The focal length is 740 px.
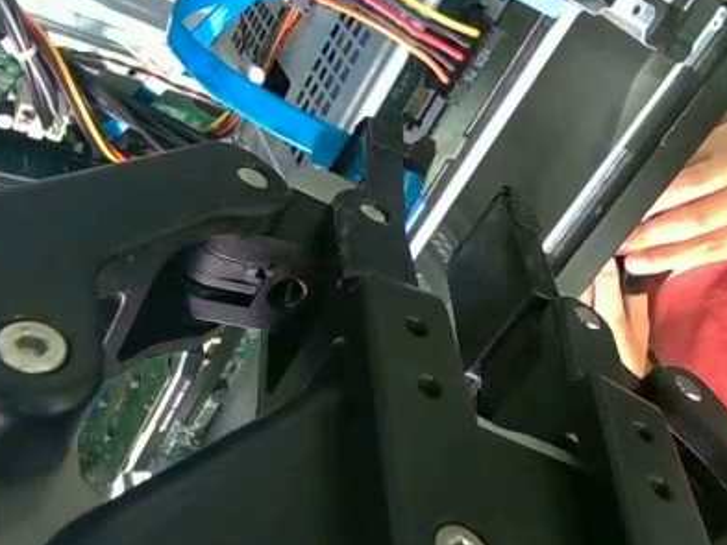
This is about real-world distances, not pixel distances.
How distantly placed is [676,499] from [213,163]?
75 mm

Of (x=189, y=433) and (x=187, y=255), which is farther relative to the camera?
(x=189, y=433)

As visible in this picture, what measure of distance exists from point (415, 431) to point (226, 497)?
0.063ft

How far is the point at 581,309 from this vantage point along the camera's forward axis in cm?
12.4

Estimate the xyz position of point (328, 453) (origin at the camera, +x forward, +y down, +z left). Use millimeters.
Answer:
(77, 19, 4)

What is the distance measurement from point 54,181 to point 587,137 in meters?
0.20

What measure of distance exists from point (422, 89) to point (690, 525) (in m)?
0.16

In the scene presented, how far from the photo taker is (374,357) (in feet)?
0.27

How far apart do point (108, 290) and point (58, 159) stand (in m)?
0.26

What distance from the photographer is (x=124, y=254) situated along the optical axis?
0.08 metres

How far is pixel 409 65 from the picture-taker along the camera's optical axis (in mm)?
209

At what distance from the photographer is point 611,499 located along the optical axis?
0.08m

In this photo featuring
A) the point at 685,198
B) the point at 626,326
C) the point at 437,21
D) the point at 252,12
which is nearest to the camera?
the point at 437,21

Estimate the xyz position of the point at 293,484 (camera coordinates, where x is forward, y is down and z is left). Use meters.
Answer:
(0.072, 0.021, 0.007)

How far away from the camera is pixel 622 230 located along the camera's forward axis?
9.83 inches

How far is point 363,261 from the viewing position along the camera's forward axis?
106 millimetres

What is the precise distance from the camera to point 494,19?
0.663 feet

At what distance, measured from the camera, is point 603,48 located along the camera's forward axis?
0.838 ft

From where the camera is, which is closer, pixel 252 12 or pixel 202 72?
pixel 202 72

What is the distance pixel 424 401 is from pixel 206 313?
0.04 m

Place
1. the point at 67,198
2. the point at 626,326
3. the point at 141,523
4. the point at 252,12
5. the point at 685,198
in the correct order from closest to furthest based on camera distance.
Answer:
the point at 141,523 → the point at 67,198 → the point at 252,12 → the point at 685,198 → the point at 626,326

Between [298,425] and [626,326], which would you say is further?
[626,326]

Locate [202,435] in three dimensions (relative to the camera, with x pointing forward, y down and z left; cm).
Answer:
(49.5, 10.7, 10.6)
